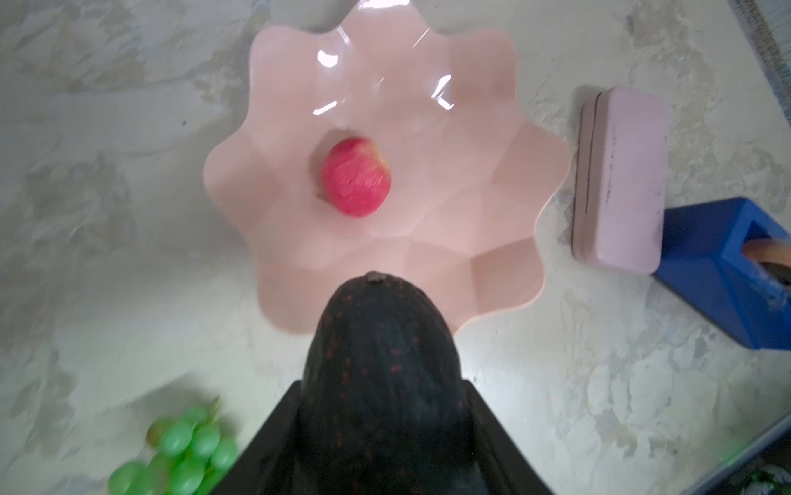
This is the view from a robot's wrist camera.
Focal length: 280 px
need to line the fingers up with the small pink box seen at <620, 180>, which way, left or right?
Right.
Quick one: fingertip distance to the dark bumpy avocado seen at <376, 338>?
3.4 centimeters.
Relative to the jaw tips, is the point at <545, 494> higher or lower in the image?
Lower.
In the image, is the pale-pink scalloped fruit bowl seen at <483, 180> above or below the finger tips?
Above.
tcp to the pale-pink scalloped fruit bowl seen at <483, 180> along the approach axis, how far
17.9 centimeters.
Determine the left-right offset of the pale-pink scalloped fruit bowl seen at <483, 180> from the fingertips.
Right 9.4 centimeters.
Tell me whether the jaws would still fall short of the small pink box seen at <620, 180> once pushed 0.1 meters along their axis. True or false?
True.
